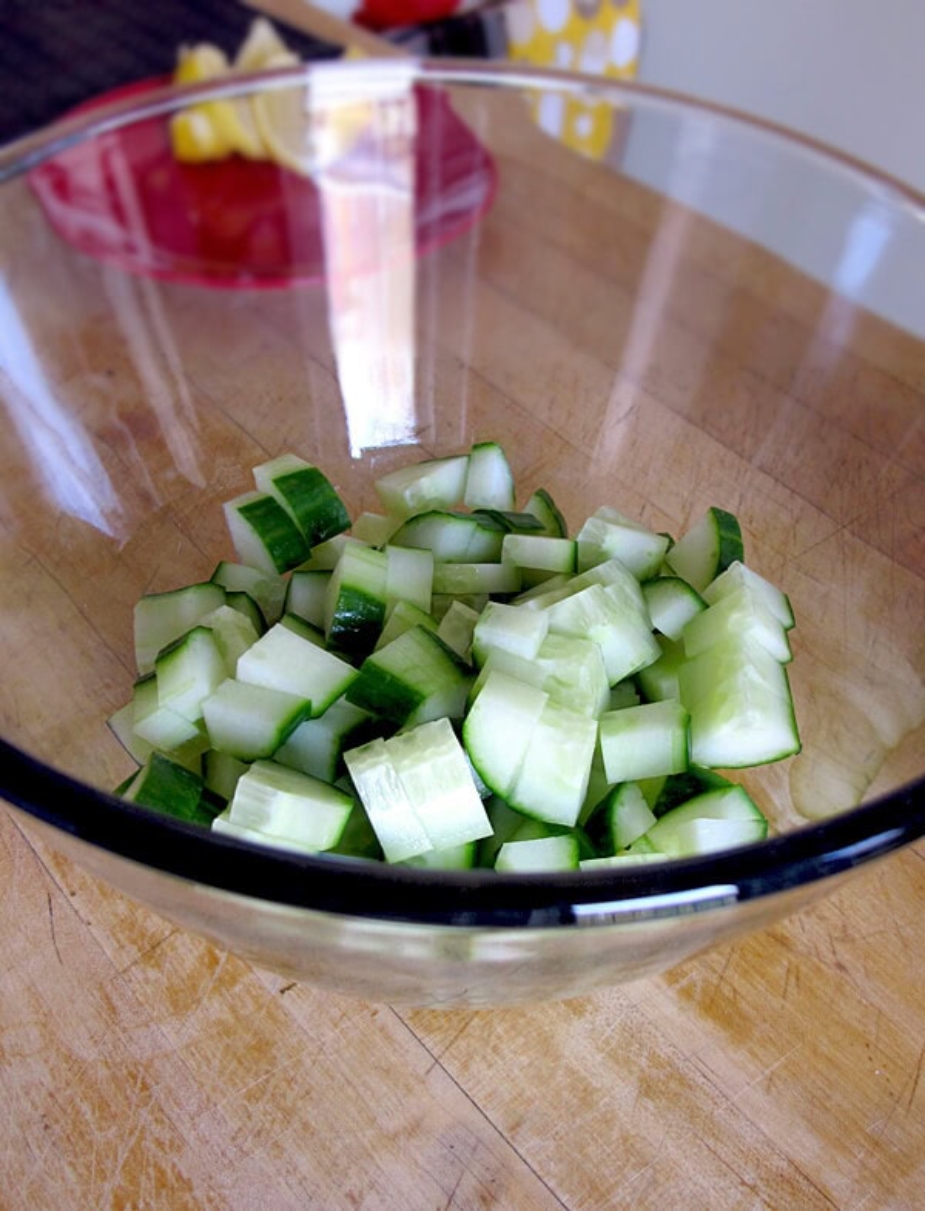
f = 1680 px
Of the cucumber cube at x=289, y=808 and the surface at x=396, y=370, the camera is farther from the surface at x=396, y=370.
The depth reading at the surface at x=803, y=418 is 39.7 centimeters.
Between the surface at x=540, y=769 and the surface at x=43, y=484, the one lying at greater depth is the surface at x=43, y=484.
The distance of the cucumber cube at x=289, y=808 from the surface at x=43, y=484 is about 11.1 centimeters.
